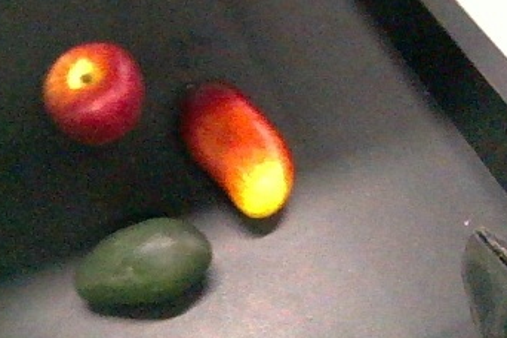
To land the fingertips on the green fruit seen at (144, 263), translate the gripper 2.6 cm to the left, 20.4 cm down and 20.5 cm forward.
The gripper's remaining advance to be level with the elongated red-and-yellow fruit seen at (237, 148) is 28.7 cm.
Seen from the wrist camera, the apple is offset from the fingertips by 6.8 cm to the left.
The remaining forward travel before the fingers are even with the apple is 32.0 cm.
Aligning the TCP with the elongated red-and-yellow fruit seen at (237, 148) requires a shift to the right.
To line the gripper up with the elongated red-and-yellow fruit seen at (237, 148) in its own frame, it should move 4.0 cm to the right and 17.0 cm down.
